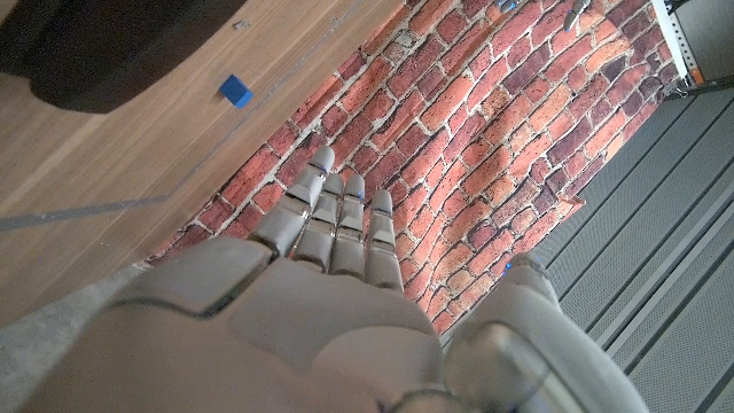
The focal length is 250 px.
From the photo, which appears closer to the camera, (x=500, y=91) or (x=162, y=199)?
(x=162, y=199)

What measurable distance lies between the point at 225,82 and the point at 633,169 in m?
2.304

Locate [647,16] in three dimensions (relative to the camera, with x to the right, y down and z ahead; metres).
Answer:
(0.935, -0.623, 0.865)

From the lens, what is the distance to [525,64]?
2.708 feet

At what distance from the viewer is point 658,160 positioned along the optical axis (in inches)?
61.89

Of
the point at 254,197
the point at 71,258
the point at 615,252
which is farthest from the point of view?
the point at 615,252

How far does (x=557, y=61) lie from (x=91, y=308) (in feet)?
4.401

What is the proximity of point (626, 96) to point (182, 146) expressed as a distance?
132.0cm

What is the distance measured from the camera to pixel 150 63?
0.149 m

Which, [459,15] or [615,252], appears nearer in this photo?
[459,15]

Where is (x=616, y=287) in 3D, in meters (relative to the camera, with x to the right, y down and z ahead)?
(1.225, 0.333, 1.275)

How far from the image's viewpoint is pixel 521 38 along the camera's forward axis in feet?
2.597

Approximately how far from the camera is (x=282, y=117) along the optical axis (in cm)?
65.9

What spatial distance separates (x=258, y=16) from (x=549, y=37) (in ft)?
3.087

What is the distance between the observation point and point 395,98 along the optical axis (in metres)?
0.754

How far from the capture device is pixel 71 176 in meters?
0.241

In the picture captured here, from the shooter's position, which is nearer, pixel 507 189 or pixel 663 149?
pixel 507 189

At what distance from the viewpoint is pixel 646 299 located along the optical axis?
1156 millimetres

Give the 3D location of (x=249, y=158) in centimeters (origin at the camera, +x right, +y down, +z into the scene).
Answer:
(-34.6, -14.8, 72.3)

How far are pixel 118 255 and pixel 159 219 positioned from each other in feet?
0.286

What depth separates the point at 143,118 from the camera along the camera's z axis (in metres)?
0.259

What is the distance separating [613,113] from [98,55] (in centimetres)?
127.0

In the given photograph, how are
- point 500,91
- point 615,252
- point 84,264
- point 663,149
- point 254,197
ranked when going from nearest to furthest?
point 84,264
point 254,197
point 500,91
point 615,252
point 663,149
